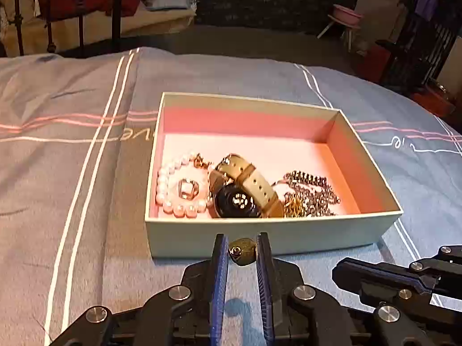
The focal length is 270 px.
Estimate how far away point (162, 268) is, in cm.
18.1
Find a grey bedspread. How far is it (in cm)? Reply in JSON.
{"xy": [18, 163], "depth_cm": 21.8}
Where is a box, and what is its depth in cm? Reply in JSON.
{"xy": [281, 137], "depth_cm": 31.6}
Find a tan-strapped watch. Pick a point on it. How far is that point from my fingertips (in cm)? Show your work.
Where the fingertips would meet: at (242, 242), depth ≈ 13.1 cm
Tan-strapped watch: at (234, 169), depth ≈ 18.3 cm
Forward = object depth − fingertip depth = 18.3 − 13.1 = 5.2 cm
Right of the fingertips ≈ -0.5 cm
Down from the fingertips ≈ -3.6 cm
Straight-line distance = √(forward² + right² + down²) = √(5.2² + (-0.5)² + (-3.6)²) = 6.3 cm
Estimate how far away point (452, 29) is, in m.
1.734
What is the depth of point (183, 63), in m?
0.416
